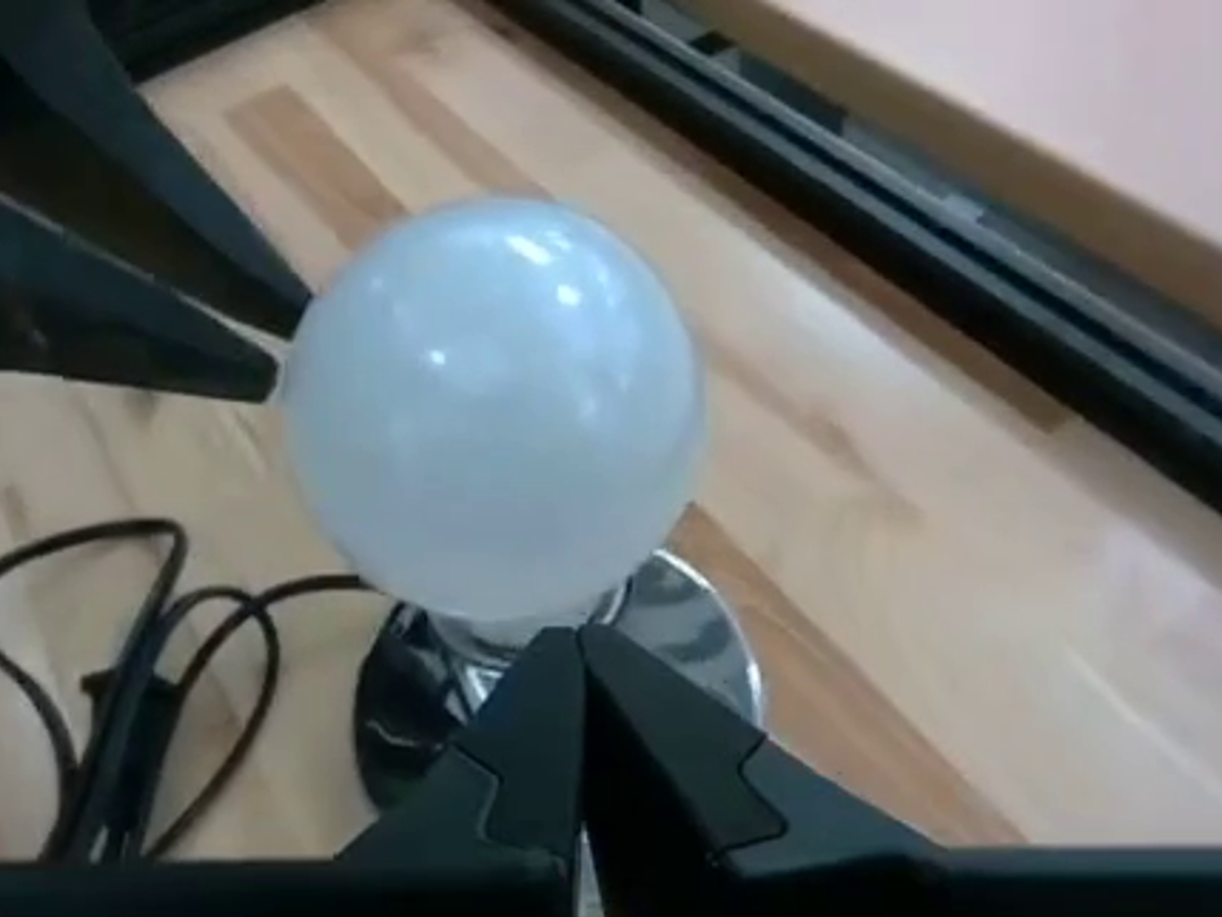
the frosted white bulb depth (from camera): 120 mm
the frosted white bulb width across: 59 mm
